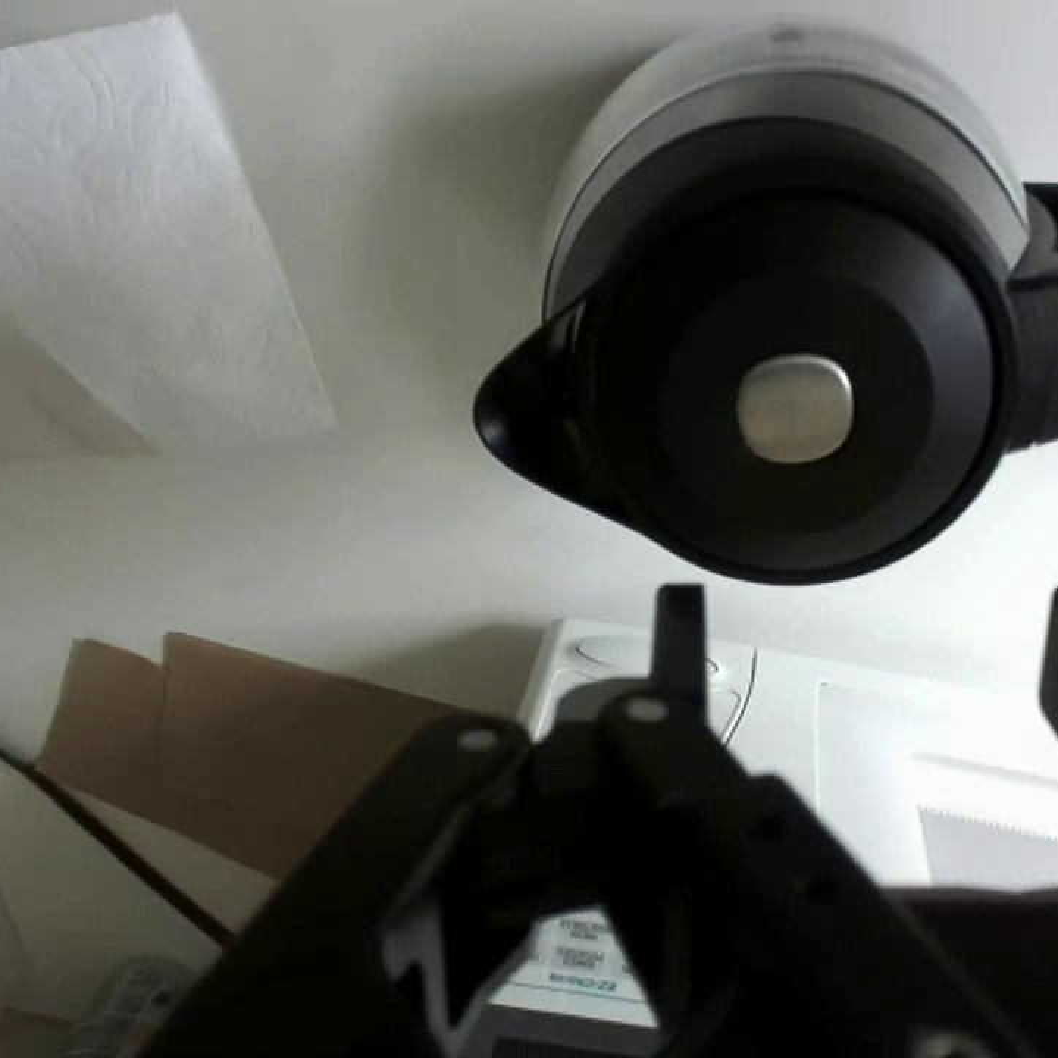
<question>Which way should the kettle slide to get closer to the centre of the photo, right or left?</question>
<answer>Left.</answer>
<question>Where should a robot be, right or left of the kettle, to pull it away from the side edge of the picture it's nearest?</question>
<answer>Left.</answer>
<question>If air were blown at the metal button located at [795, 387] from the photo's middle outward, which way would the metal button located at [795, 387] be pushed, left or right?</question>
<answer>Right.</answer>
